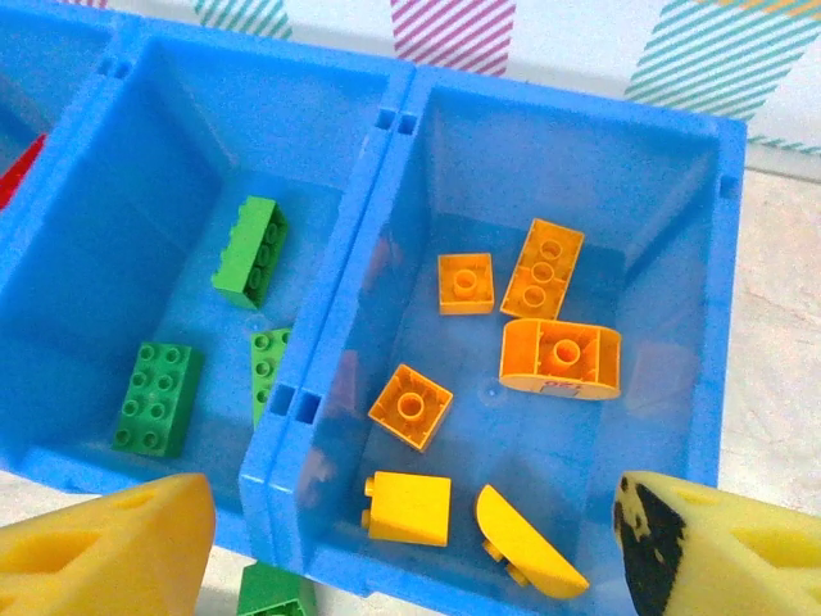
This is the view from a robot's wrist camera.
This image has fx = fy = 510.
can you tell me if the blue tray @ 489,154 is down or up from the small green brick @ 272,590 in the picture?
Up.

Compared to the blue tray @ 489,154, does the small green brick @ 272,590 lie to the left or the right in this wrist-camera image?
Left.

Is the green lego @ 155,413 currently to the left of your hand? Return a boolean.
True

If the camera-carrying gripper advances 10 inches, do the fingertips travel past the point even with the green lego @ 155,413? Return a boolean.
True

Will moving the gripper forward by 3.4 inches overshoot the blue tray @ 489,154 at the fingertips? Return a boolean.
False

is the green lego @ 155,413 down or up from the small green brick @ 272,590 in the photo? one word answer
Up.

